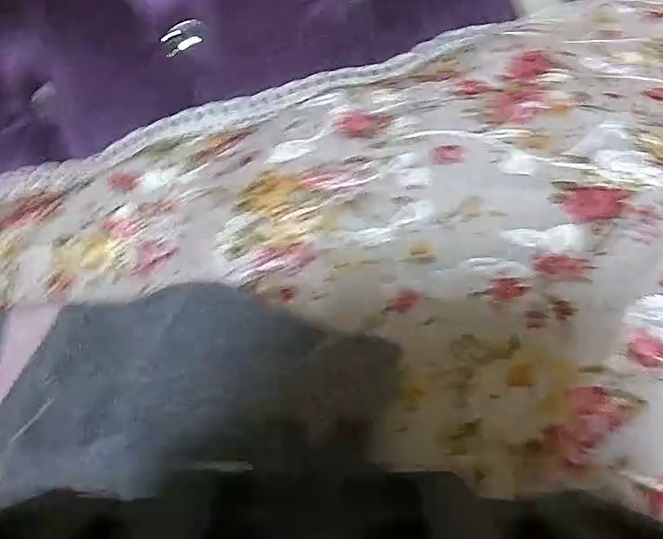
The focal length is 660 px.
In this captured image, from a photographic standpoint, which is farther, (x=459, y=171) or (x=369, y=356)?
(x=459, y=171)

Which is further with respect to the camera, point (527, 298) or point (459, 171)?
point (459, 171)

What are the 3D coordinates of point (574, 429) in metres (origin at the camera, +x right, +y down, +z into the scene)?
(0.054, 0.035, 0.138)

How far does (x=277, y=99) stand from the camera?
333 mm

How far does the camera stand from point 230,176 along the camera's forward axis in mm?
270

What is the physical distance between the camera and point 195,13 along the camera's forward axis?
1.103ft

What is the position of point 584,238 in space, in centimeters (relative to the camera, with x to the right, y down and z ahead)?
(7.3, -0.9, 18.3)

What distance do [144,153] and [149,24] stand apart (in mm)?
85

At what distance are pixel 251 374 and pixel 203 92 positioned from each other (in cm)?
23.4

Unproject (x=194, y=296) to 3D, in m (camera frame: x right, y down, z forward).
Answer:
(-0.042, 0.008, 0.201)

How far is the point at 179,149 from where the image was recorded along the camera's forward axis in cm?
29.9

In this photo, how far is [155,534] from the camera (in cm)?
7.4

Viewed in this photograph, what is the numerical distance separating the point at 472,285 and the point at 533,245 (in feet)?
0.08

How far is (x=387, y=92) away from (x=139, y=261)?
135 millimetres

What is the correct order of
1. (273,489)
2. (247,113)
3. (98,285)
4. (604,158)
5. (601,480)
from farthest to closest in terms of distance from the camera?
(247,113)
(98,285)
(604,158)
(601,480)
(273,489)

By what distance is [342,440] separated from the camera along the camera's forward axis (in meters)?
0.14

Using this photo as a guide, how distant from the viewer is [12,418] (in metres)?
0.19

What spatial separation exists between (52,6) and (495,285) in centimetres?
28.9

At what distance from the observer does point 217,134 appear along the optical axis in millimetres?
306

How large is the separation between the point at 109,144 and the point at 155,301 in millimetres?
189

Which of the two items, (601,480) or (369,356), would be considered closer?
(601,480)

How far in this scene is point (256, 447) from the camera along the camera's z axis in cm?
13.9

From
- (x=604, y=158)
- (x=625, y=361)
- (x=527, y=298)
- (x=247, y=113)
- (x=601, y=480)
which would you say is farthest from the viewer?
(x=247, y=113)
